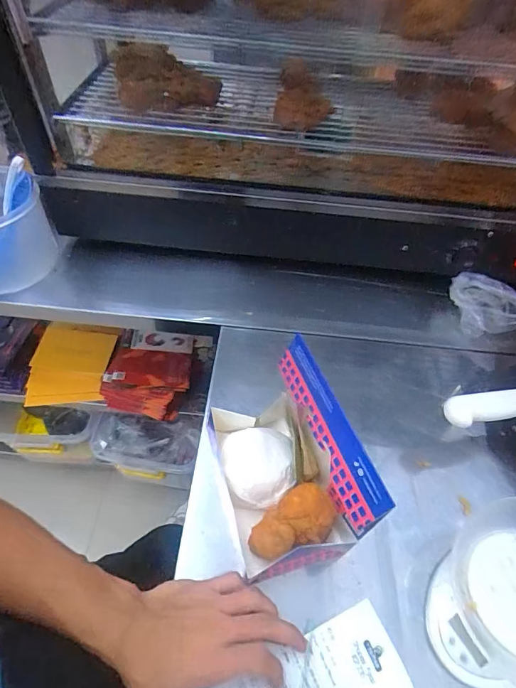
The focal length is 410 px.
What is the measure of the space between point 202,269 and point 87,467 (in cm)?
80.5

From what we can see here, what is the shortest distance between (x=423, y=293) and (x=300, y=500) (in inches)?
16.80

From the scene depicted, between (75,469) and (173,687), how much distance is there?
3.272 feet

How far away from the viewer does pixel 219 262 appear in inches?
27.74

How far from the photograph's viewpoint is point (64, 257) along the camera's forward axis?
71.0cm

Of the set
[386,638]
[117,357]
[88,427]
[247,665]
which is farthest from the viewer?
[88,427]

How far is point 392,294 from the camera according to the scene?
0.69 metres

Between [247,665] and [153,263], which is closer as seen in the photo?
[247,665]

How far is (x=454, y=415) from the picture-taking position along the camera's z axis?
1.470 ft

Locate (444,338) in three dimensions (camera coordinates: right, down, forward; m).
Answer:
(0.285, -0.008, 0.619)

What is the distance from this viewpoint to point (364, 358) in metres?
0.58

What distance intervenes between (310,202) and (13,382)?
0.77m

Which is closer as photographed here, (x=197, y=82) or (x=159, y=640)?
(x=159, y=640)

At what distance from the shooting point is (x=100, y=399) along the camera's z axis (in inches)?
36.13

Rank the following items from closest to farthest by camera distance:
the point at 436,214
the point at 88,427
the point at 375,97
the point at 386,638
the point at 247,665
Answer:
the point at 247,665 → the point at 386,638 → the point at 436,214 → the point at 375,97 → the point at 88,427

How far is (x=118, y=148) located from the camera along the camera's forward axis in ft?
2.19

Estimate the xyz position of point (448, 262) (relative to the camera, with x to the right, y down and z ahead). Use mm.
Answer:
(298, -127, 633)

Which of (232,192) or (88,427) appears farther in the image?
(88,427)

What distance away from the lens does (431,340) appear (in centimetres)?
62.1

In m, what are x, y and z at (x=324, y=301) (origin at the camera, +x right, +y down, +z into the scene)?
(0.117, -0.076, 0.712)

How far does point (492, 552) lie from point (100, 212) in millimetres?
688

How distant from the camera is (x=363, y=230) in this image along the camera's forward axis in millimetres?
618

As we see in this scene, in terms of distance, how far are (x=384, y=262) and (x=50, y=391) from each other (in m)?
0.74
